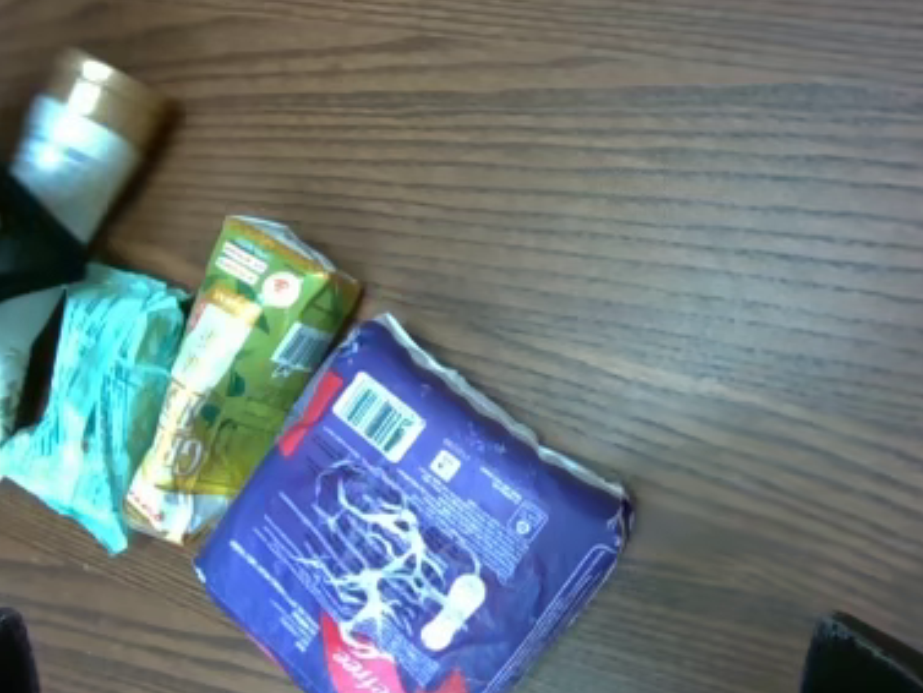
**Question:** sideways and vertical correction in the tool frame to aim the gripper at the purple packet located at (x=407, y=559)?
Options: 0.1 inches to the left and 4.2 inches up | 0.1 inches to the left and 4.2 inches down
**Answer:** 0.1 inches to the left and 4.2 inches down

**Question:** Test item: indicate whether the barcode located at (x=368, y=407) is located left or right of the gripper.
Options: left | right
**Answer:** left

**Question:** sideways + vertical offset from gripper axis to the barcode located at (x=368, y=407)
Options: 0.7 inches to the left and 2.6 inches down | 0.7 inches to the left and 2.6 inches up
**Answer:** 0.7 inches to the left and 2.6 inches down

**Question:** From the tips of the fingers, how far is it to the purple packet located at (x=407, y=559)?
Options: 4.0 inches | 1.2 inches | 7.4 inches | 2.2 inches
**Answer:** 7.4 inches

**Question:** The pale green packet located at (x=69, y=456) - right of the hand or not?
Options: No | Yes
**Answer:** No

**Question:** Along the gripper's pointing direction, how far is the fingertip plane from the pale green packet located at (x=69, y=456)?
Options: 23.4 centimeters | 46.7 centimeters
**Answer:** 23.4 centimeters

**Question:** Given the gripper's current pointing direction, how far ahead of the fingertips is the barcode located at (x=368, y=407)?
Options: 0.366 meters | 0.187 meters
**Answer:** 0.187 meters

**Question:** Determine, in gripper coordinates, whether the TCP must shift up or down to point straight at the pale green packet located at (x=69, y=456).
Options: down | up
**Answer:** down

